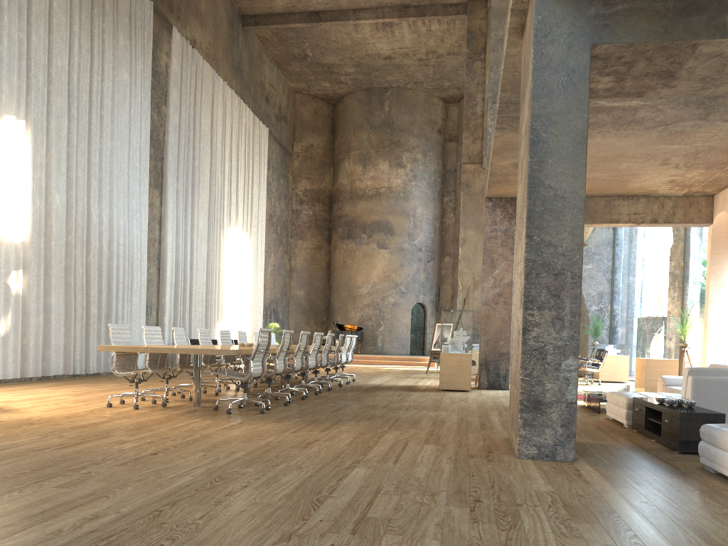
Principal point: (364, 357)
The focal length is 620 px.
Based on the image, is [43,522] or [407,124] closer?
[43,522]

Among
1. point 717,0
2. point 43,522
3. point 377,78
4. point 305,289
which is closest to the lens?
point 43,522

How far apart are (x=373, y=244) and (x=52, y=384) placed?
17.5 m

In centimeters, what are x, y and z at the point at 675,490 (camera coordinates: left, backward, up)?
(-201, -402, -86)

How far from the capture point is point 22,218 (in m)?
10.6

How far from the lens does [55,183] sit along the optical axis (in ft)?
37.6

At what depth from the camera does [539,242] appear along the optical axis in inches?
195

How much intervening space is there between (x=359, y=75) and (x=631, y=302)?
49.5 ft

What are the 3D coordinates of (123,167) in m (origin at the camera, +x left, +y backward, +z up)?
(5.28, -13.71, 4.17)

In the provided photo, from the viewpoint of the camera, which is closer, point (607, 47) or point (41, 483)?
point (41, 483)

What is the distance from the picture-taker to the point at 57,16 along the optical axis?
11.3 metres

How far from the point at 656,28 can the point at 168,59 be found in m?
14.2

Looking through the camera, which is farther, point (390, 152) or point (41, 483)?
point (390, 152)

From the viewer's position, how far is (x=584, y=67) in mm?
4868

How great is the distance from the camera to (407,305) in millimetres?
26564

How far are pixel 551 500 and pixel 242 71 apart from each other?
68.3 ft

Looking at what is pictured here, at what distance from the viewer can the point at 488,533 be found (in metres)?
2.99

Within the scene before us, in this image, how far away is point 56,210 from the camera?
37.9 ft

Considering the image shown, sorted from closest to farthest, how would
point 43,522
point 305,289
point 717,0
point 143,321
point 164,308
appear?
point 43,522, point 717,0, point 143,321, point 164,308, point 305,289

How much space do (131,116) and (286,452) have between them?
461 inches

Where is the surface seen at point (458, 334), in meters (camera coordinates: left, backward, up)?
(-3.78, -25.09, 0.92)

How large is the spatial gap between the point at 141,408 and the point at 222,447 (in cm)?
297

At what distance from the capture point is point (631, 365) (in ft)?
90.4
